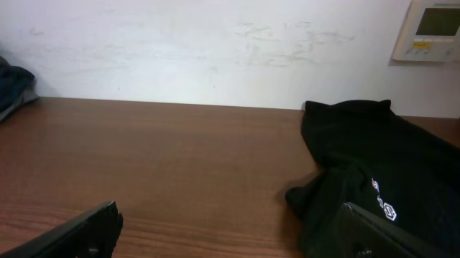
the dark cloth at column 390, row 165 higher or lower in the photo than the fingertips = higher
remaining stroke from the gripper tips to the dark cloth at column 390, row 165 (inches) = 10.5
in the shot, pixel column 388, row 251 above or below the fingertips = below
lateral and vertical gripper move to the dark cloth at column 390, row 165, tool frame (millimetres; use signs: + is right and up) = (278, -152)
